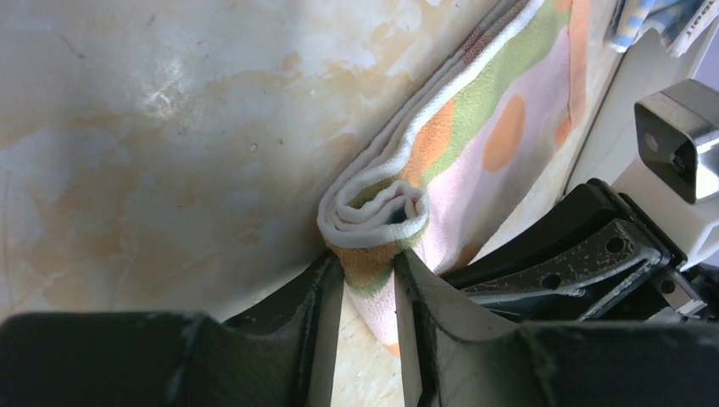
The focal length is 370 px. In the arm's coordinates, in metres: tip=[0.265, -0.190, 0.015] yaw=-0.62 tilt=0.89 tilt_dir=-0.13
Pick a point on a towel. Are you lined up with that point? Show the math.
Towel: at (437, 186)
Where the gripper would land if lowered straight down: (365, 251)
Error right in the picture ≈ 0.047 m
Error up in the picture ≈ 0.013 m
Picture right, in the arm's axes = (cos(yaw), sin(yaw)) = (cos(-0.62), sin(-0.62)) = (0.814, -0.581)
Picture up, in the arm's axes = (-sin(yaw), cos(yaw)) = (0.581, 0.814)
Move = error right * picture right + error up * picture up = 0.047 * (0.814, -0.581) + 0.013 * (0.581, 0.814) = (0.046, -0.017) m
Goal = tip + move = (0.265, -0.190) + (0.046, -0.017) = (0.311, -0.207) m
Length of the move = sqrt(0.046^2 + (-0.017)^2) = 0.049 m
Lined up (within 0.02 m)? 0.049 >= 0.02, so no
